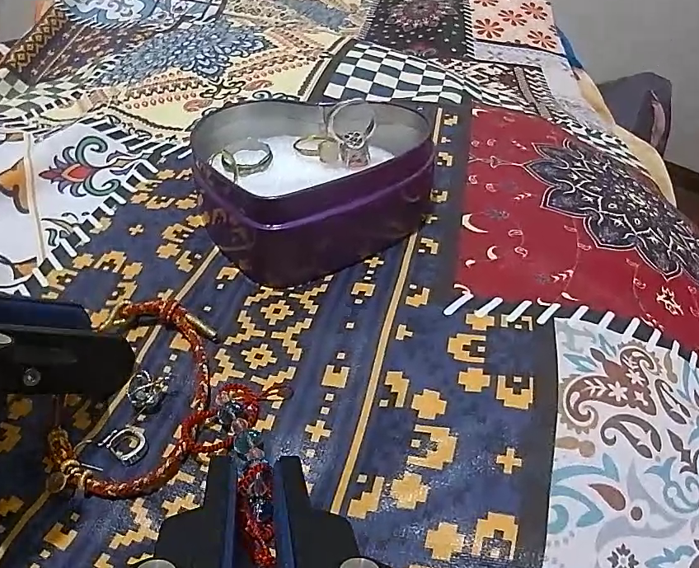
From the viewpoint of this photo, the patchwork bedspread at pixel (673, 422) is one hundred twenty-four millimetres away.
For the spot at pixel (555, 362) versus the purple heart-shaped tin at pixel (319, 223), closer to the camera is the spot at pixel (555, 362).
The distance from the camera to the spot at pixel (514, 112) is three hundred two millimetres.
